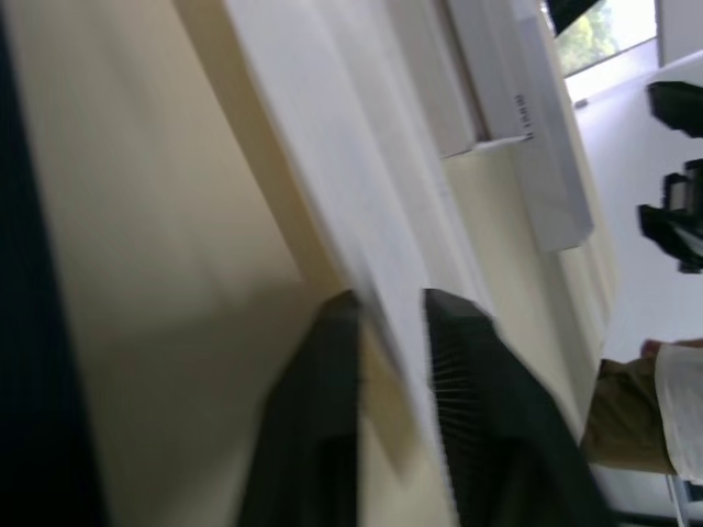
- depth separation the surface at (140, 21) to the surface at (413, 31): 106 mm.
- viewer distance to the surface at (436, 224): 177 mm.
- the surface at (223, 216) or the surface at (403, 55) farther away: The surface at (403, 55).
- depth at the surface at (19, 337): 63 mm.
- the surface at (460, 269) camera distance: 180 mm.
- distance between the surface at (403, 55) and the surface at (19, 337): 189 mm.
- the surface at (436, 224) / the surface at (413, 31) distance: 92 mm.
